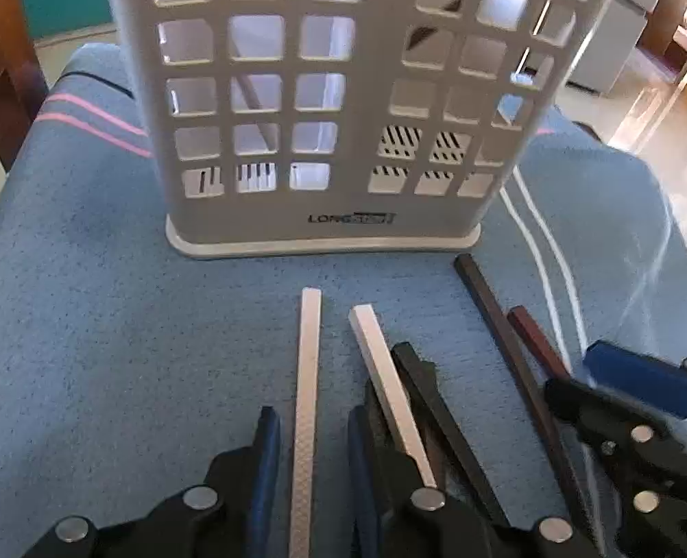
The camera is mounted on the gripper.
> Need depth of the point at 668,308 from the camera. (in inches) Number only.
7.0
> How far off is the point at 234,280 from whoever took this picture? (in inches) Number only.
6.1
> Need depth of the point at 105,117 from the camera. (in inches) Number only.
6.6
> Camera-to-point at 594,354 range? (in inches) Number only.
6.0
